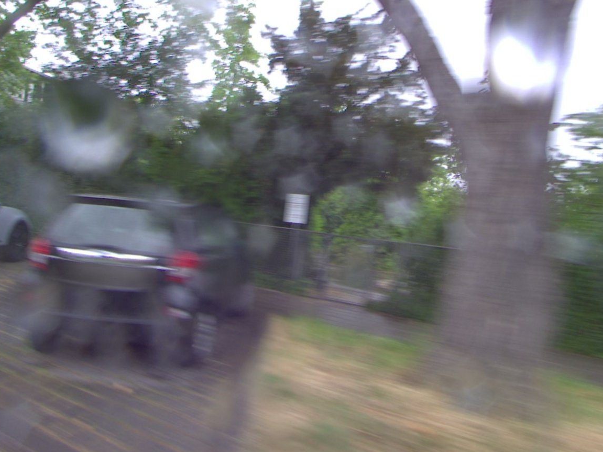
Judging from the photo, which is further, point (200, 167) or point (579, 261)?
point (200, 167)

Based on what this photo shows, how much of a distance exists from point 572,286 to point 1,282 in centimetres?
906

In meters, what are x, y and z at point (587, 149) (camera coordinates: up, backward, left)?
(1.41, -9.68, -5.45)

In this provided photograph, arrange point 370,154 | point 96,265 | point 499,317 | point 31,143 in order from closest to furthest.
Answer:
point 499,317, point 96,265, point 370,154, point 31,143

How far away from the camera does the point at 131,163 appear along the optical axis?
1403cm

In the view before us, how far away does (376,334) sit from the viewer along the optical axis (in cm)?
689

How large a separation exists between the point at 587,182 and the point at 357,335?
6047mm

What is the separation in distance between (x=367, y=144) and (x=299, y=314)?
156 inches

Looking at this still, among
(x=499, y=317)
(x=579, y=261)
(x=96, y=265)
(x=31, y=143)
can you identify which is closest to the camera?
(x=499, y=317)

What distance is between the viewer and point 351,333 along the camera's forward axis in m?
6.69

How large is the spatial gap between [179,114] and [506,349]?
12.1m

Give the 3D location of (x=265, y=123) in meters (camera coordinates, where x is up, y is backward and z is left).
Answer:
(2.23, -11.89, 0.81)

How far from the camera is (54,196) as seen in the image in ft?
49.4

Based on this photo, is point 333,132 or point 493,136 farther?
point 333,132

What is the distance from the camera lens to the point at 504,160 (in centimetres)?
403

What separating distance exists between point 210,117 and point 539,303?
1246 cm

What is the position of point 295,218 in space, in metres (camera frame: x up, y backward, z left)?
(0.16, -11.19, 0.12)

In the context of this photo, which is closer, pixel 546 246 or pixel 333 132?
pixel 546 246

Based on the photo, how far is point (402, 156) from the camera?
9.86 m

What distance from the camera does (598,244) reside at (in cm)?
738

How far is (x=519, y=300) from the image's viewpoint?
12.8ft

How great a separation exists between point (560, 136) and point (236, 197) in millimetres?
9393

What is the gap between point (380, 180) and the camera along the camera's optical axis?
10916 mm
